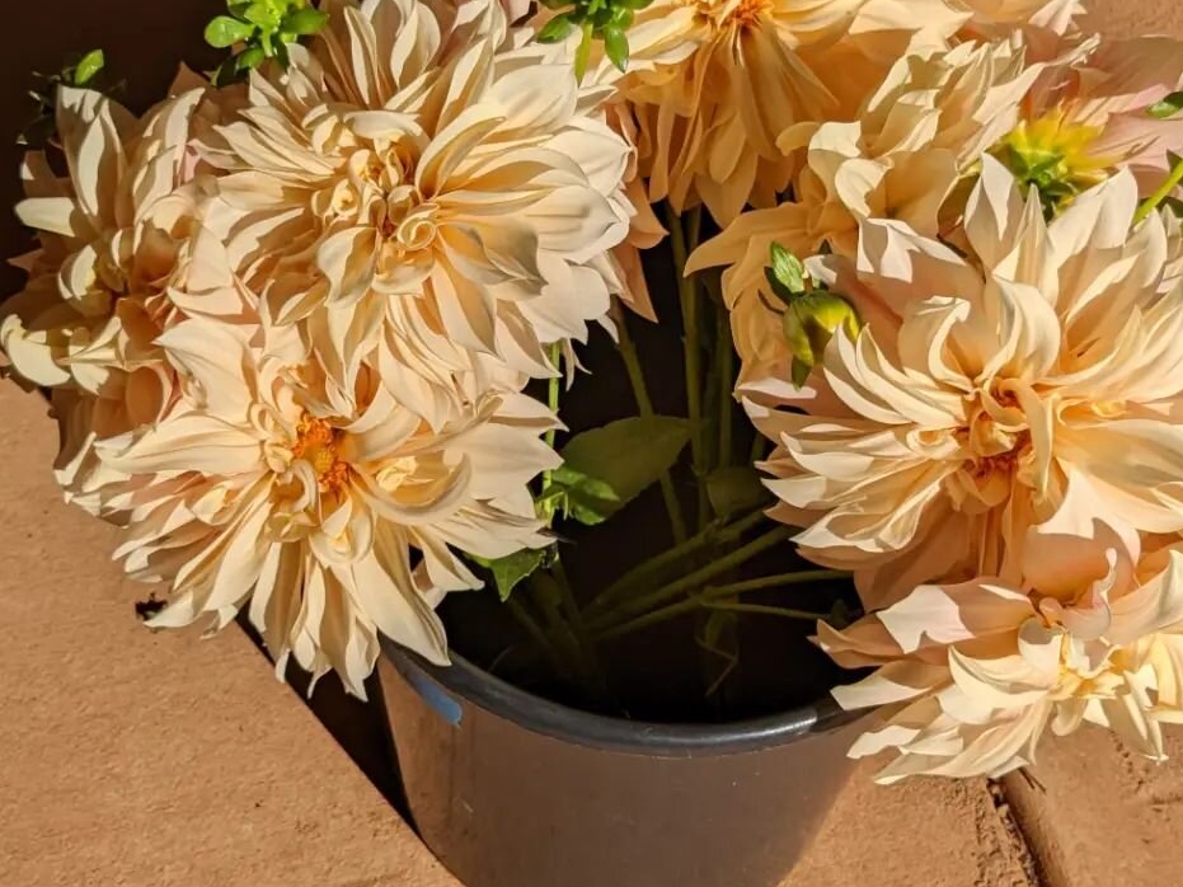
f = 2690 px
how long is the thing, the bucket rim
22 cm.
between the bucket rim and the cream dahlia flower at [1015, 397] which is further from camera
Farther: the bucket rim
